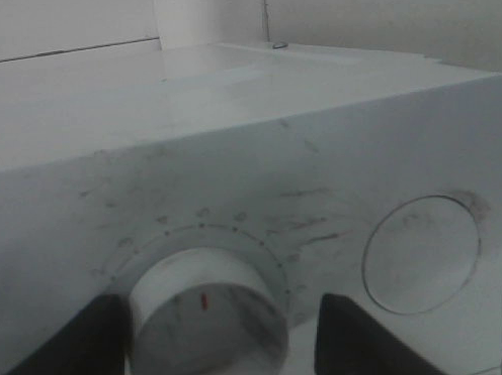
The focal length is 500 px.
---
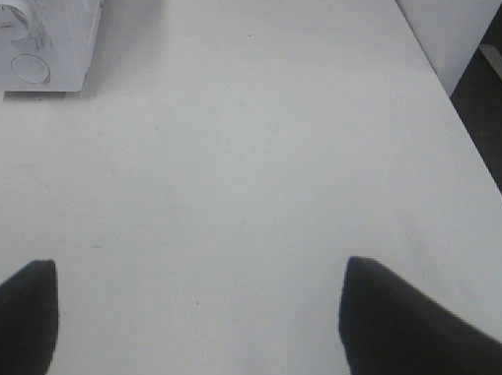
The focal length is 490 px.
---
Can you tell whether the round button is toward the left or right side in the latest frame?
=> left
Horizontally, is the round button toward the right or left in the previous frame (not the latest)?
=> right
